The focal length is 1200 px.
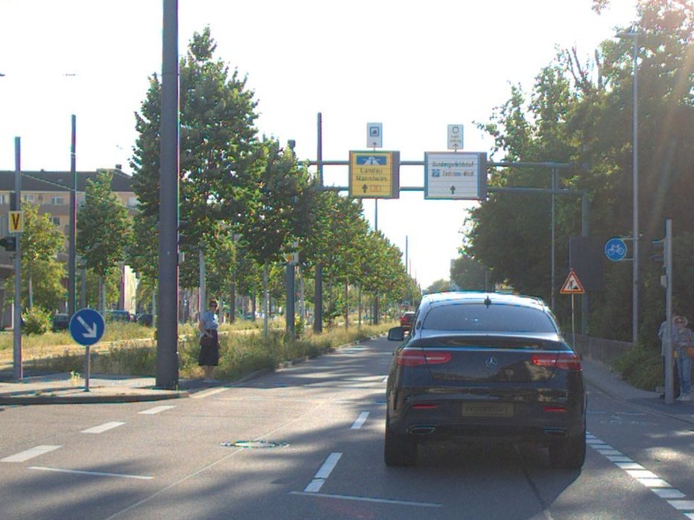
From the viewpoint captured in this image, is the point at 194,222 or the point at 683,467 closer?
the point at 683,467

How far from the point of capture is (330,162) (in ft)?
149

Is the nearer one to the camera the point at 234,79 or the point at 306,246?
the point at 234,79

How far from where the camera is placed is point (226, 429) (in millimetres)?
15649

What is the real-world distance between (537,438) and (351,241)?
49.1m

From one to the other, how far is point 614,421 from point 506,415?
8101mm

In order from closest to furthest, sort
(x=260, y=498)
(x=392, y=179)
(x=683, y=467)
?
(x=260, y=498)
(x=683, y=467)
(x=392, y=179)

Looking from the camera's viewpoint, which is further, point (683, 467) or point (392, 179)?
point (392, 179)

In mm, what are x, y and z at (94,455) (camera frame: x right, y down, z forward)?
(-2589, 1930, 12637)

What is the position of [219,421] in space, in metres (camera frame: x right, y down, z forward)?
(-1.76, 2.14, 16.82)

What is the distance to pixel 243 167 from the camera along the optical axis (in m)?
29.2

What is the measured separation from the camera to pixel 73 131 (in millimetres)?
56269

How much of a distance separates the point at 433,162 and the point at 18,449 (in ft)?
107

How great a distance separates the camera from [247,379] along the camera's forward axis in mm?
27168

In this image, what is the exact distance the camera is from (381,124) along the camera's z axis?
44903 mm

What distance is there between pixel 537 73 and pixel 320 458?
58.8 metres

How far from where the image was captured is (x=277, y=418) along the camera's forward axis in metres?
17.6

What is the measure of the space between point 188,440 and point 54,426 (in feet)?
7.50

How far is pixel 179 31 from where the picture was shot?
2433cm

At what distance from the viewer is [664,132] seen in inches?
1386

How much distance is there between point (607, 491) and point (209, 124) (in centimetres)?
2000

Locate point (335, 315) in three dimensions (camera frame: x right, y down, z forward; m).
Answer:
(-0.55, 2.63, 59.88)

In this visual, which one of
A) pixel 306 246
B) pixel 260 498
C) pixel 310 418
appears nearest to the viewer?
pixel 260 498
